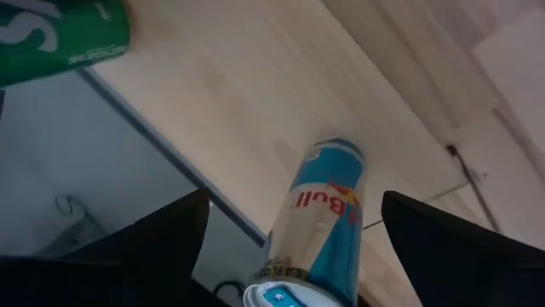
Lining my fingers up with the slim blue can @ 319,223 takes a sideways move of 1.4cm right.
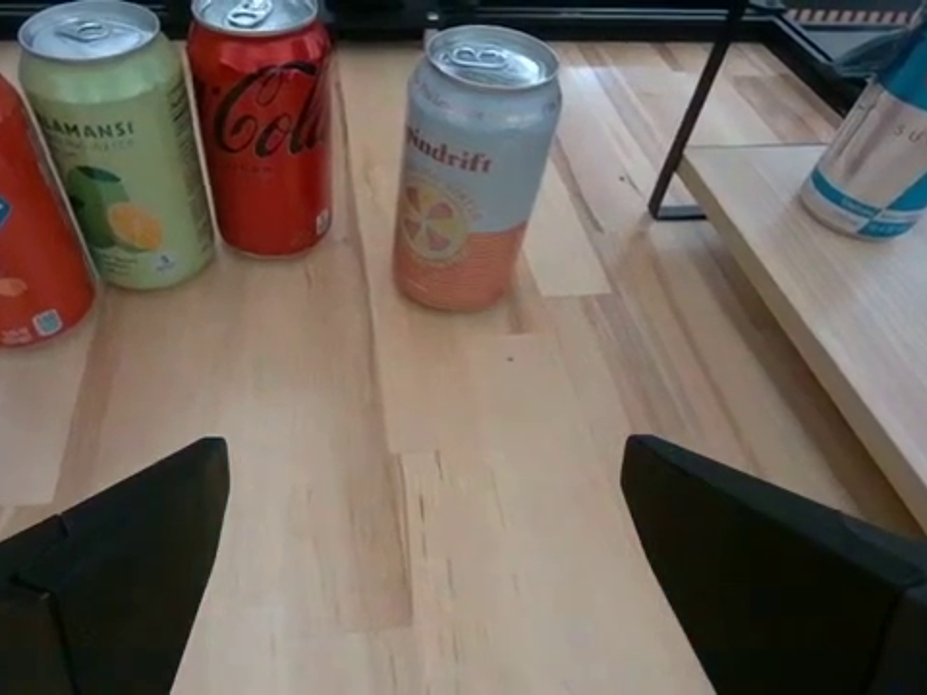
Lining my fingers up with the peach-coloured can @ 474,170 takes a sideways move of 3.1cm right.
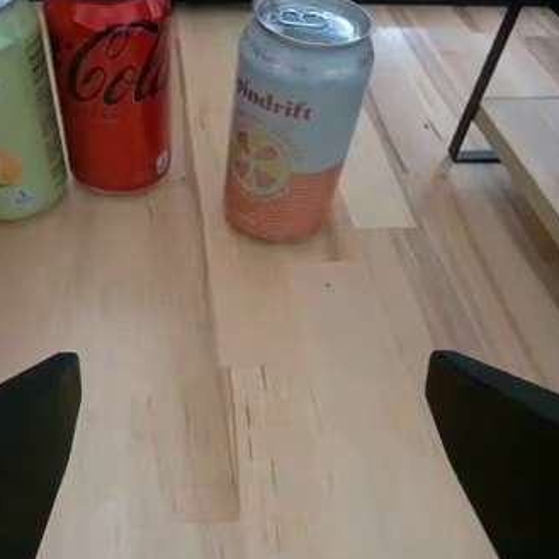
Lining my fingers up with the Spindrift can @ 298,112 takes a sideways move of 3.1cm right.
